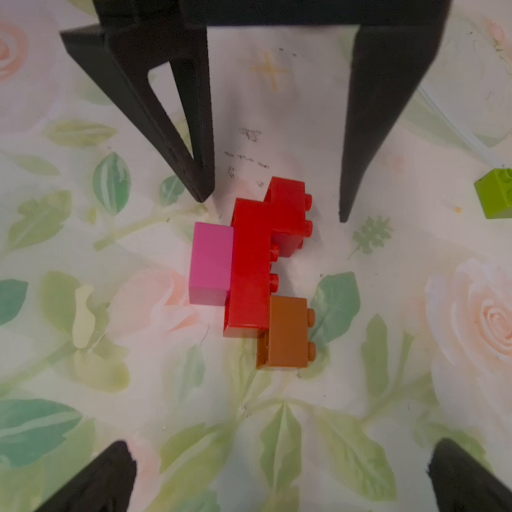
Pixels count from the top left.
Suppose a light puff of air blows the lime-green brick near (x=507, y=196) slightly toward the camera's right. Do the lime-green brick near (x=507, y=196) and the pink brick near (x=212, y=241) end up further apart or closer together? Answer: further apart
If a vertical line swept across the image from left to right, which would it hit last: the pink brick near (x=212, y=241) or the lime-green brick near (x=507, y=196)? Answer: the lime-green brick
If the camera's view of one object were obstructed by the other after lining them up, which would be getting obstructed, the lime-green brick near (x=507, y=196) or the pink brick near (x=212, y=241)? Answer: the lime-green brick
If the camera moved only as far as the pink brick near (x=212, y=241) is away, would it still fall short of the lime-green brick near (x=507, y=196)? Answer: yes
